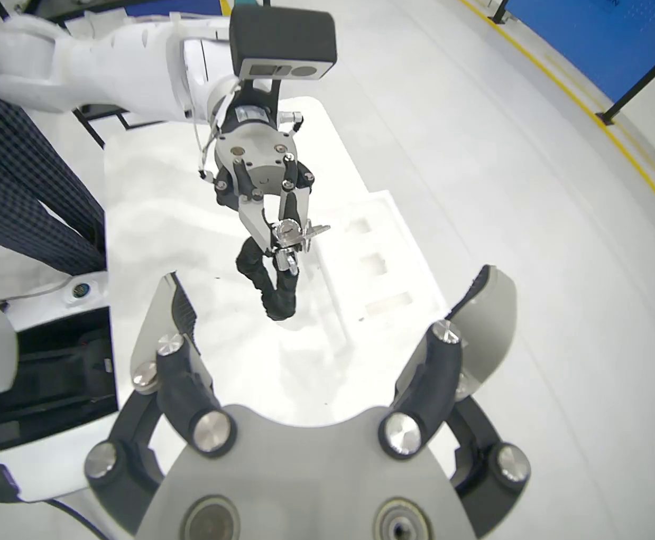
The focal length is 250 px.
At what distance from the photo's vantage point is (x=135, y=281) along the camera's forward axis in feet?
1.606

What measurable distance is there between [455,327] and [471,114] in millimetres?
2090

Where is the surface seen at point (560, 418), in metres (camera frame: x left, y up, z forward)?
(-0.998, -0.638, 1.049)

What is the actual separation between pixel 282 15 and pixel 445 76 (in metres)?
2.226

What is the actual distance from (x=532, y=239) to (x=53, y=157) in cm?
202.7

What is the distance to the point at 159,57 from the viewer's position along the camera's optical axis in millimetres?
235

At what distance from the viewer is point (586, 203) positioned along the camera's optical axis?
4.787 feet

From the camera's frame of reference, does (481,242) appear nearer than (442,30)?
Yes

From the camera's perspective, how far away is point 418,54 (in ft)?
5.916

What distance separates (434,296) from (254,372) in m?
0.371

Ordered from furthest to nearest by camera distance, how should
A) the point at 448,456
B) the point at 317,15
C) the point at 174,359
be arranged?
the point at 448,456 > the point at 317,15 > the point at 174,359

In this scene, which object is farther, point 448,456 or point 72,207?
point 72,207

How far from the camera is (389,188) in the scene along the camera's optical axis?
138.2cm

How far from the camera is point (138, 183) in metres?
0.560

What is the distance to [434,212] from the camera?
4.438ft

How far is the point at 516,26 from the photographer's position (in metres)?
1.888

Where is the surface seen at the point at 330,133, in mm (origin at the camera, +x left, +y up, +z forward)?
(-6, 376, 672)

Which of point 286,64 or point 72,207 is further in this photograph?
point 72,207

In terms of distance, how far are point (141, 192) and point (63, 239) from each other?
17.05 inches

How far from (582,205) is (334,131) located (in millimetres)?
1721

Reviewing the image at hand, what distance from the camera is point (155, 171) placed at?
575 mm

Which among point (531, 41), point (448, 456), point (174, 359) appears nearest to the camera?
point (174, 359)

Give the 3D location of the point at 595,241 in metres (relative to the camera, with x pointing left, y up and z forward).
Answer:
(-1.544, 0.161, 1.378)
